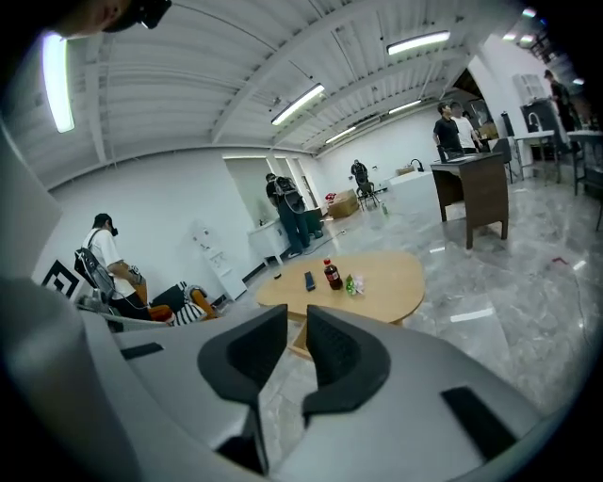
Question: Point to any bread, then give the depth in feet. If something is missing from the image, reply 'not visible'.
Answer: not visible

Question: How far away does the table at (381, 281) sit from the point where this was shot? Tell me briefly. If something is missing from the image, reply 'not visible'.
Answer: About 1.8 feet from the camera.

